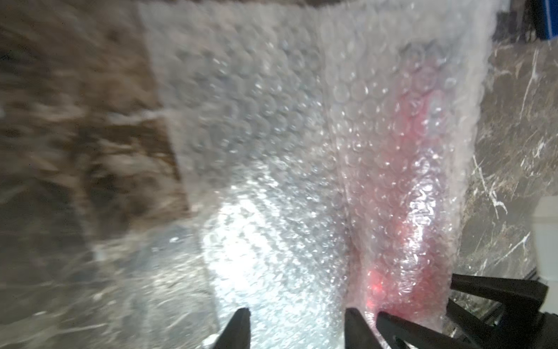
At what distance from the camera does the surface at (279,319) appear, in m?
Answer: It's roughly 0.167 m from the lens.
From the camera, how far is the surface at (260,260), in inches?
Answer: About 5.9 in.
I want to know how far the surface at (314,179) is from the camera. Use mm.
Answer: I'd say 154 mm.
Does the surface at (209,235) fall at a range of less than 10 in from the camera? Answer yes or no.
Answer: yes
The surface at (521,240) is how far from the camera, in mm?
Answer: The surface at (521,240) sits about 366 mm away.
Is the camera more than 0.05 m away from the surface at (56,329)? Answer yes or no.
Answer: yes
